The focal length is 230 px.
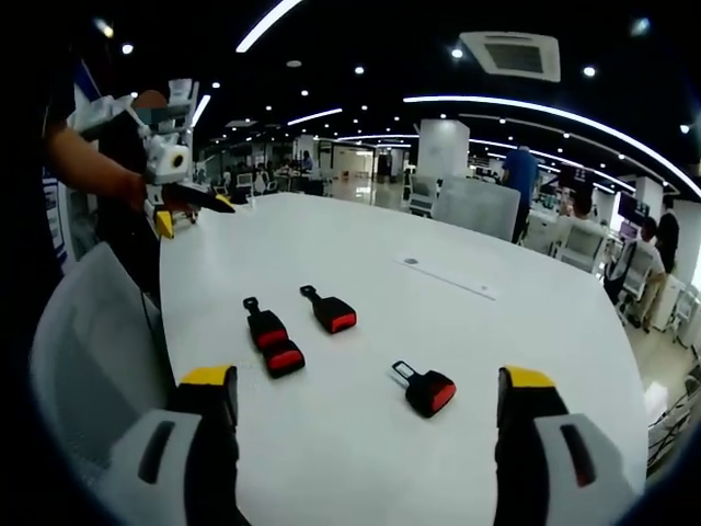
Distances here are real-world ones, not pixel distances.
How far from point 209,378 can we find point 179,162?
1.216 feet

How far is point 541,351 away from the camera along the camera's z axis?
303mm

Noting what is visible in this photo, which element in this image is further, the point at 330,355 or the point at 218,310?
the point at 218,310

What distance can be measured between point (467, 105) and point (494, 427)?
5.361 meters

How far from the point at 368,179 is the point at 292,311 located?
6242 millimetres

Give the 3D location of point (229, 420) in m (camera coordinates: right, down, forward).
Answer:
(-0.054, 0.063, 0.069)

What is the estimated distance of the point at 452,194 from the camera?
1125 mm

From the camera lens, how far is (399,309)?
0.422 metres

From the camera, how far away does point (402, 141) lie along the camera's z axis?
5.730m

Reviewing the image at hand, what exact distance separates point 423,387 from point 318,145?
23.612 ft

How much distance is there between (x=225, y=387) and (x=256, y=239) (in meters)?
0.743

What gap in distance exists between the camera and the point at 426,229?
97.0cm

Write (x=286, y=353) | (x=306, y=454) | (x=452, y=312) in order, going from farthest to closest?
(x=452, y=312) > (x=286, y=353) > (x=306, y=454)

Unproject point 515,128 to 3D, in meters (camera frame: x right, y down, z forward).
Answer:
(3.834, -3.419, 3.921)

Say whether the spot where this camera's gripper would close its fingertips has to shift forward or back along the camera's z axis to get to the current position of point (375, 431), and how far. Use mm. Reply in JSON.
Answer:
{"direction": "forward", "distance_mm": 80}

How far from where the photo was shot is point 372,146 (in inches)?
238.23

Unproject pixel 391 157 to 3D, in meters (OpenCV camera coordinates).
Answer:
(0.912, -3.109, 5.921)

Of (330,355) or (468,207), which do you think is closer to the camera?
(330,355)

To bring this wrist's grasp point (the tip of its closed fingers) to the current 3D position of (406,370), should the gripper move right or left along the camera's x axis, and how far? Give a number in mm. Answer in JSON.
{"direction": "right", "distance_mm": 60}

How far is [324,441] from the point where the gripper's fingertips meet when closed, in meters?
0.141

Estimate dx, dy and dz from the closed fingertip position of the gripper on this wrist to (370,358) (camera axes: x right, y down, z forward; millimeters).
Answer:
(12, 66, 183)

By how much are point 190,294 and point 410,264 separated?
554mm

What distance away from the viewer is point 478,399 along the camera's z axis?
0.775 feet

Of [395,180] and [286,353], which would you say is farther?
[395,180]

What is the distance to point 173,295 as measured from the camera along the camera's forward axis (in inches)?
15.50

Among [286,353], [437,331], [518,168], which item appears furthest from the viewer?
[518,168]

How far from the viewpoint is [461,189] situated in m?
1.091
